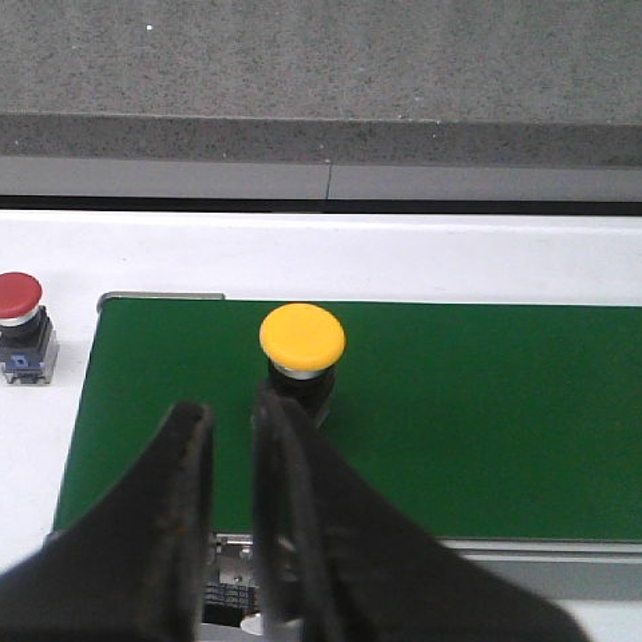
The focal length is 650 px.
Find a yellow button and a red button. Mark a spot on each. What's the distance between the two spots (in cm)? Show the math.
Yellow button: pixel (301, 335), depth ≈ 30.4 cm
Red button: pixel (10, 294), depth ≈ 40.4 cm
Offset in the image plane ≈ 17.0 cm
Depth offset = 40.4 − 30.4 = 10.0 cm
Distance = √(offset in the image plane² + depth offset²) = √(17.0² + 10.0²) = 19.7 cm
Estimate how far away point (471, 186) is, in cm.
56.0
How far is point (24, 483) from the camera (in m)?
0.40
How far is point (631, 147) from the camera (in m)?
0.53
